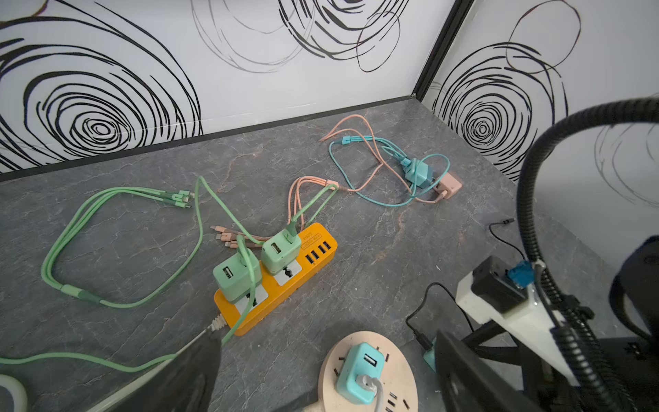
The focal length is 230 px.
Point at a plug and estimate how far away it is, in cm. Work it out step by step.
Location: (230, 272)
Endpoints: (228, 258), (249, 289)
Apparent span = √((249 - 228)² + (289 - 258)²) = 37 px
Physical span ≈ 3.9 cm
Distance from the camera = focal length · physical span / apparent span = 230 · 3.9 / 37 = 24.2 cm
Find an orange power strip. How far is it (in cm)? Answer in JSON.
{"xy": [280, 285], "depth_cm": 27.0}
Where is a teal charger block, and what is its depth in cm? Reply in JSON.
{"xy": [365, 361], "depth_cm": 20.6}
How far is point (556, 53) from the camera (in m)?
0.46
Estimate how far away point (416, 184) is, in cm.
45.4
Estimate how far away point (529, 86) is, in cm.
50.9
